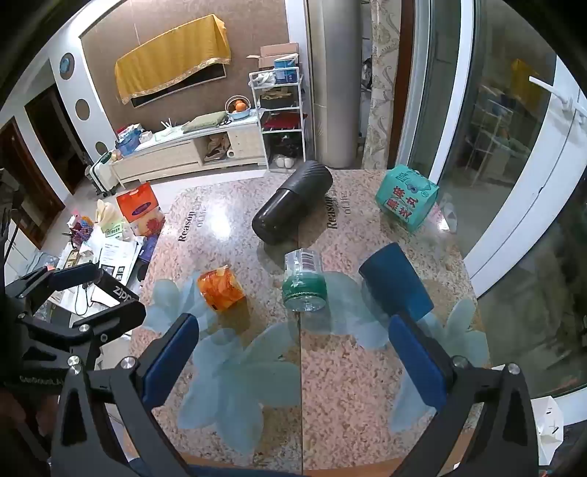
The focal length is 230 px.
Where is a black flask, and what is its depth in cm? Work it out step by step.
Pixel: (289, 206)
Edges: (277, 189), (306, 214)
Apparent span = √((306 - 277)² + (214 - 189)²) = 38 px
Actual span ≈ 6.9 cm
Distance = focal length × actual span / apparent span = 230 × 6.9 / 38 = 41.8 cm
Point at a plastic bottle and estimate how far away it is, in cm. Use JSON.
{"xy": [304, 283], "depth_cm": 29.9}
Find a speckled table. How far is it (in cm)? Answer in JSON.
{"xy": [349, 385], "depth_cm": 27.0}
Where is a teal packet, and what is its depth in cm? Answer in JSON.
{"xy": [408, 200], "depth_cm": 35.0}
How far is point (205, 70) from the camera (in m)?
1.316
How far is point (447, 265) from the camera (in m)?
0.358
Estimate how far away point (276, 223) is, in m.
0.374
